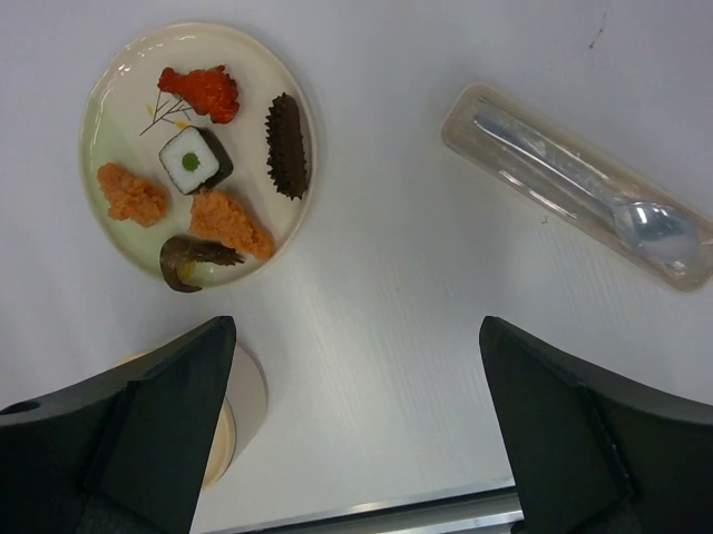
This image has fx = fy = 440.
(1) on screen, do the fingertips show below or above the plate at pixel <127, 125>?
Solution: below
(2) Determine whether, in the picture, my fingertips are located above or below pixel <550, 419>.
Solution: above
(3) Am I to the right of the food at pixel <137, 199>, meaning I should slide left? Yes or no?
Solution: yes
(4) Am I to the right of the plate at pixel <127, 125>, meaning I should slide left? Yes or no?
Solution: yes
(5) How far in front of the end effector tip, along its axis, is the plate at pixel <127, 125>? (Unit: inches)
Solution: 9.7 inches
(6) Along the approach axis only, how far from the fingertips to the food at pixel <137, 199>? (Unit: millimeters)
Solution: 176 millimeters
